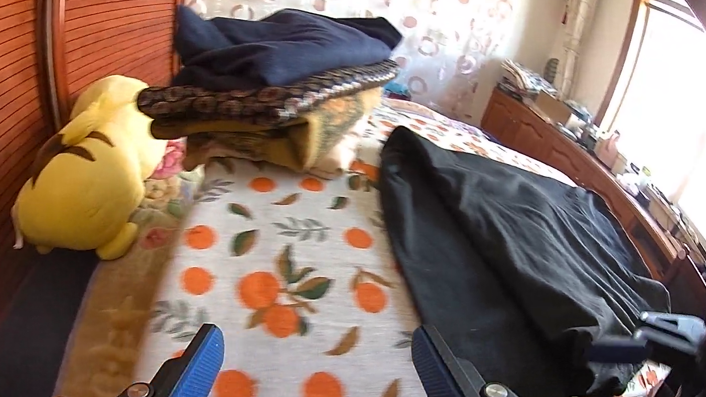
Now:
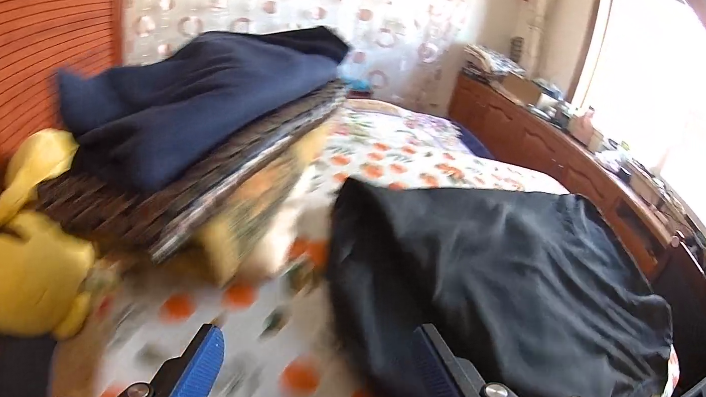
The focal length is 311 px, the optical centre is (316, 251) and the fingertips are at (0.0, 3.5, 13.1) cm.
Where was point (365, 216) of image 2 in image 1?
[406, 157]
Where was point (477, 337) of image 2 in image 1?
[494, 240]
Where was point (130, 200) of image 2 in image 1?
[248, 92]
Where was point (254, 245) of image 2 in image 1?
[330, 147]
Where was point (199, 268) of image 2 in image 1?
[287, 152]
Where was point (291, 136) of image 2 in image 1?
[361, 84]
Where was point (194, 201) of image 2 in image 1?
[302, 94]
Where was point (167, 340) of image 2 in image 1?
[252, 201]
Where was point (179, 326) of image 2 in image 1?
[263, 195]
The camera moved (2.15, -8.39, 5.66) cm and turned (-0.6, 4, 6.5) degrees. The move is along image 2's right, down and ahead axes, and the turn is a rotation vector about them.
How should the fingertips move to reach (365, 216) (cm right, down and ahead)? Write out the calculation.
In image 1: (406, 157)
Lens distortion: too large to triangulate
Estimated depth ≈ 25.3 cm
Right of the camera = (x - centre x) · depth / focal length = (365 - 316) · 25.3 / 311 = 4.0 cm
Down from the camera = (y - centre y) · depth / focal length = (216 - 251) · 25.3 / 311 = -2.8 cm
Offset = (right, down, depth) - fingertips = (4.0, -2.8, 25.3) - (0.0, 3.5, 13.1) = (4.0, -6.3, 12.2) cm
Is that point where the fingertips would close? no
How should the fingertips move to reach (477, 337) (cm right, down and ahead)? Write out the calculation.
In image 1: (494, 240)
Lens distortion: too large to triangulate
Estimated depth ≈ 18.4 cm
Right of the camera ≈ 10.9 cm
Down from the camera ≈ 5.8 cm
Offset = (right, down, depth) - fingertips = (10.9, 5.8, 18.4) - (0.0, 3.5, 13.1) = (10.9, 2.3, 5.3) cm
Is that point where the fingertips would close? no
